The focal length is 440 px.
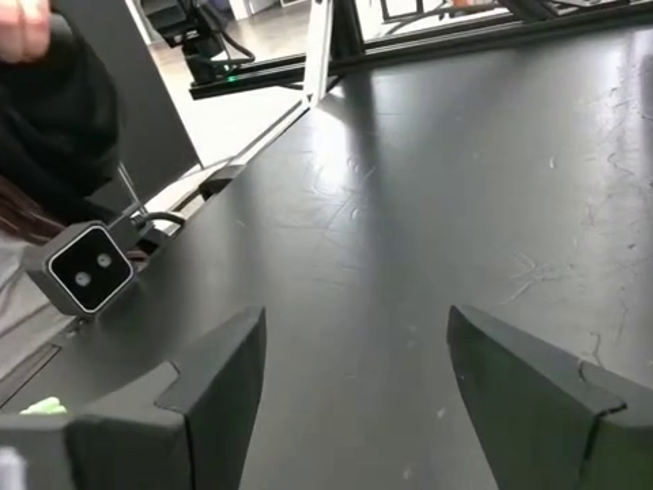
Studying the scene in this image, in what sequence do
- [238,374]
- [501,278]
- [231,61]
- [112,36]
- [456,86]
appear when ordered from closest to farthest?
[238,374] < [501,278] < [456,86] < [231,61] < [112,36]

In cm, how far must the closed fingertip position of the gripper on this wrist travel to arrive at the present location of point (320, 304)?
11.9

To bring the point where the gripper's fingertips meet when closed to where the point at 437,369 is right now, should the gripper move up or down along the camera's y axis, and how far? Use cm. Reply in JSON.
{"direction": "down", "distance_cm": 3.1}

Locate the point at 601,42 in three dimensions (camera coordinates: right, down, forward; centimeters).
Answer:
(24.4, -17.9, 39.5)

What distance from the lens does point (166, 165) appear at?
2.66 meters

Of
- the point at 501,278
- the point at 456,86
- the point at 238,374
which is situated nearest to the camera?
the point at 238,374

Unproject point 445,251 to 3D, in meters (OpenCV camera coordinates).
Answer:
(0.062, 0.003, 0.234)

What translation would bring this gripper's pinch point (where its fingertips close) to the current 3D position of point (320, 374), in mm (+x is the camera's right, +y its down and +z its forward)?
(-10, 38, 82)

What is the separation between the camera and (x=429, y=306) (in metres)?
0.20

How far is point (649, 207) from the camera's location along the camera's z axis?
0.711 ft

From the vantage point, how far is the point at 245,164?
15.98 inches

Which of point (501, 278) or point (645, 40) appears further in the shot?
point (645, 40)

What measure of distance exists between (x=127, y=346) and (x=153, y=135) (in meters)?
2.59

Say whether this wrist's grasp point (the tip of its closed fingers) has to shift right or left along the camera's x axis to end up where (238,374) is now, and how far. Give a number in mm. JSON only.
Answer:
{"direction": "left", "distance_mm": 23}

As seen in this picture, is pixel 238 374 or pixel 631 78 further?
pixel 631 78

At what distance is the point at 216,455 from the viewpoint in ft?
0.23

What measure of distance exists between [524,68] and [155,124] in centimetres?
252.2

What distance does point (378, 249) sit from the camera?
25.1 cm

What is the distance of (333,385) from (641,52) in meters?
0.37

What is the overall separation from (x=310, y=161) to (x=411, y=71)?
0.647ft

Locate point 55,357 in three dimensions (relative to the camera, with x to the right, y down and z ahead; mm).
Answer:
(-161, 67, 253)

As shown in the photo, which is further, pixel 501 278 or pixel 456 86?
pixel 456 86

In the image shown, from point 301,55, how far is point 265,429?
564 mm

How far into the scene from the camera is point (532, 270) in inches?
8.11

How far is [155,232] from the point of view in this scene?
1.083ft

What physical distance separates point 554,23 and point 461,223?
0.33 metres

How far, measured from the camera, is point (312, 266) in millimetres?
255
